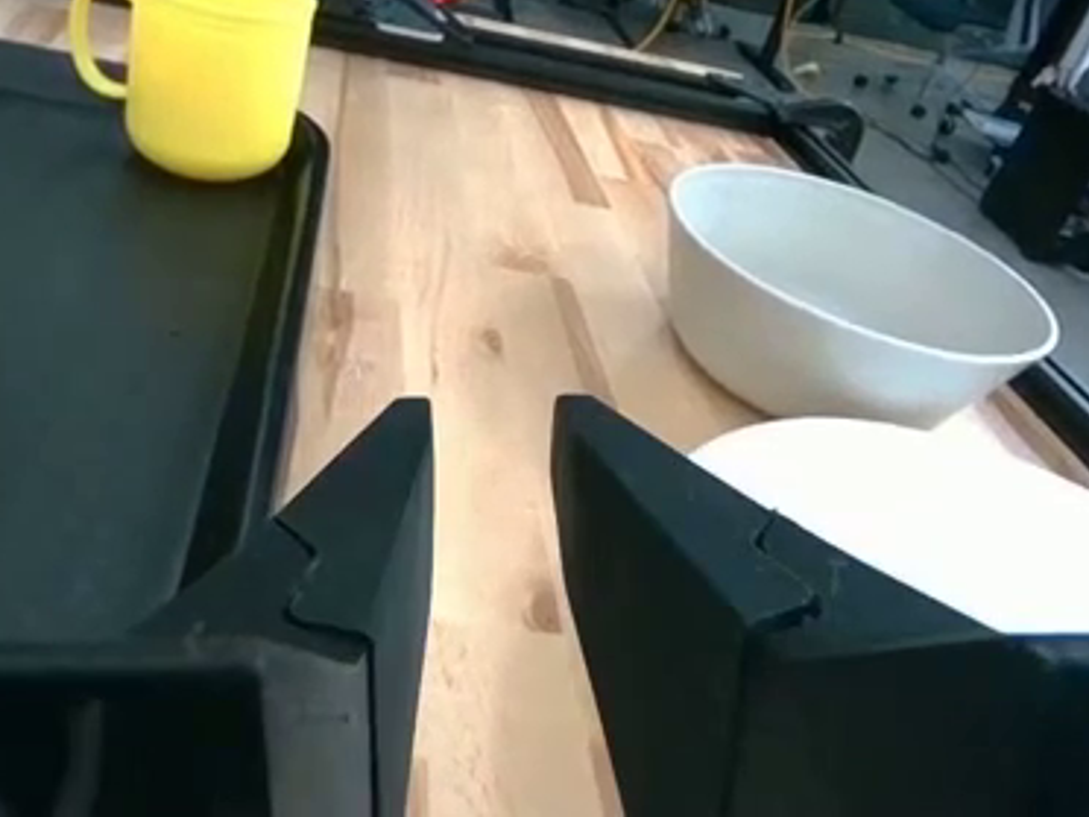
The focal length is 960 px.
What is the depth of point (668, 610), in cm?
7.4
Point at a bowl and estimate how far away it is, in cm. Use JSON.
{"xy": [800, 338], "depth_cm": 36.3}
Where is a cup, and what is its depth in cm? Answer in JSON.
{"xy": [223, 16], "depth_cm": 41.9}
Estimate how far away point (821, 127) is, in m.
0.751
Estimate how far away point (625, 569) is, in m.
0.083
